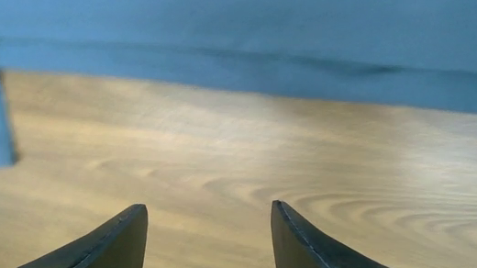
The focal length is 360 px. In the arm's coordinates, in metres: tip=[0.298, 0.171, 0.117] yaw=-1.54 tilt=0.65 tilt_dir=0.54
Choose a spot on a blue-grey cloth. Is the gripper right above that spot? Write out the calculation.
Blue-grey cloth: at (393, 23)
Where the gripper would land: (263, 151)
Error right in the picture: about 0.067 m
Error up in the picture: about 0.074 m
Picture right, in the arm's axes = (cos(yaw), sin(yaw)) = (cos(-1.54), sin(-1.54)) = (0.031, -1.000)
Picture up, in the arm's axes = (-sin(yaw), cos(yaw)) = (1.000, 0.031)
Move = error right * picture right + error up * picture up = 0.067 * (0.031, -1.000) + 0.074 * (1.000, 0.031) = (0.076, -0.065) m
Target = tip + move = (0.298, 0.171) + (0.076, -0.065) = (0.374, 0.106) m
Distance to move = sqrt(0.076^2 + (-0.065)^2) = 0.100 m
Lined up (within 0.02 m)? 0.100 >= 0.02, so no
